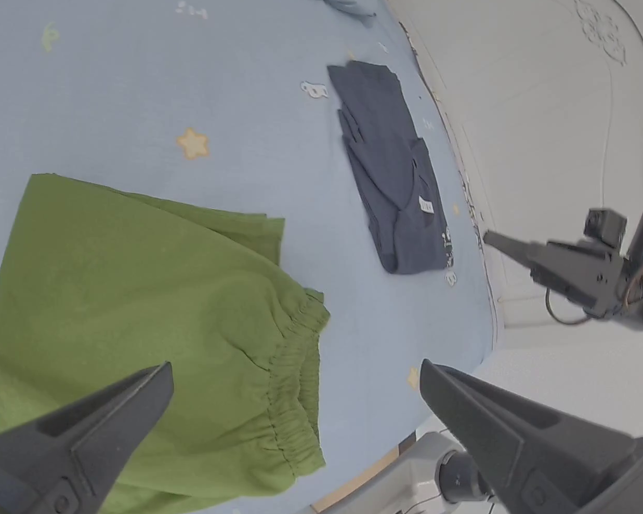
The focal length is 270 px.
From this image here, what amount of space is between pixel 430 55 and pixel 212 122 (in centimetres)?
89.1

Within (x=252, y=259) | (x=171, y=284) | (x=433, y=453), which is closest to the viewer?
(x=171, y=284)

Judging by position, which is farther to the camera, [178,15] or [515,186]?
[515,186]

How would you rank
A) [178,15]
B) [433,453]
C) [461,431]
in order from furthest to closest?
[433,453]
[178,15]
[461,431]

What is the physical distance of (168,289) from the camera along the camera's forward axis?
0.178 meters

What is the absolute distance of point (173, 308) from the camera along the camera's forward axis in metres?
0.177

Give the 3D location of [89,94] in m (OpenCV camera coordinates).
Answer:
(-0.231, -0.160, 0.182)

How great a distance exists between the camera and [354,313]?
0.352m

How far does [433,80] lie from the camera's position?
767mm

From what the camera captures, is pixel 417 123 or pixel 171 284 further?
pixel 417 123

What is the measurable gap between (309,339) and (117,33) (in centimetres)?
40.7

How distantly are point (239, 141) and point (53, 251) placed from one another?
0.733ft

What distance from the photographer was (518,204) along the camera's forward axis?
634mm

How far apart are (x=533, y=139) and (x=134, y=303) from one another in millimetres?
880

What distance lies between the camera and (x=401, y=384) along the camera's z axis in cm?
38.6

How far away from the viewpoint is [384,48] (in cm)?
62.2

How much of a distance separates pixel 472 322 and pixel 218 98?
0.652m

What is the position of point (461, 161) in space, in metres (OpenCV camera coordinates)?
(0.425, -0.279, 0.734)

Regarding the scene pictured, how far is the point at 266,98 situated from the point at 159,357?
0.334 meters

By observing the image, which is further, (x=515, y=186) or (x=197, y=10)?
(x=515, y=186)

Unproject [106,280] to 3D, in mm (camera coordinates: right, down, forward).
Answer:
(-153, 20, 158)

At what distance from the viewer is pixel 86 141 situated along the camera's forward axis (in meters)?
0.181

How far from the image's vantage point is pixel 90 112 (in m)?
0.183
